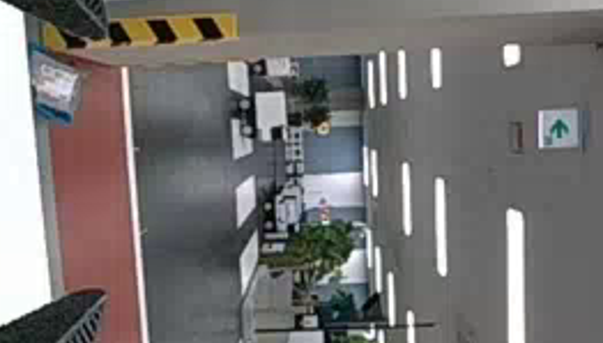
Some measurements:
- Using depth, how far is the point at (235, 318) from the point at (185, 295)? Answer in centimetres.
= 229.4
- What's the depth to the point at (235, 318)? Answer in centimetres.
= 619.8
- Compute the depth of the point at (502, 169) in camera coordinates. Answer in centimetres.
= 426.8
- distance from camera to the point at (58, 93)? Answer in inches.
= 75.4
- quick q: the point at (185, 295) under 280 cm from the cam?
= No.
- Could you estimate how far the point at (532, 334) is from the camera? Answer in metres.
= 3.794
